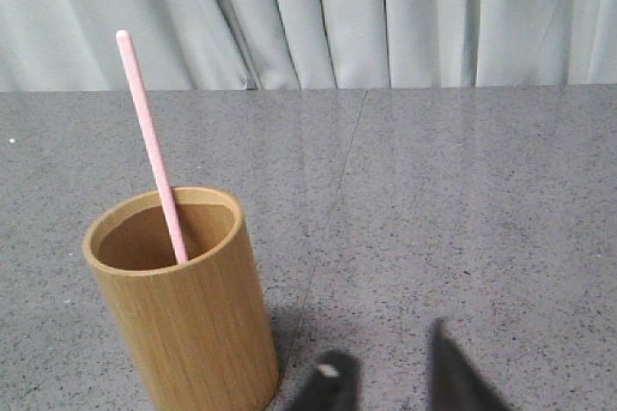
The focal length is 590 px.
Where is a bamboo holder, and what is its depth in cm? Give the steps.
Location: (193, 320)
Endpoints: (124, 340), (257, 280)
Size in the image = sqrt((257 - 124)**2 + (340 - 280)**2) = 146 px
Real size ~ 7.6 cm
Depth = focal length * real size / size in the image = 590 * 7.6 / 146 = 30.7 cm
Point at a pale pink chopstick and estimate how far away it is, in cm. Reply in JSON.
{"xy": [123, 38], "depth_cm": 32.0}
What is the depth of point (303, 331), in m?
0.425
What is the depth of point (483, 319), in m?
0.424
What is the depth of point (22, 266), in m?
0.507
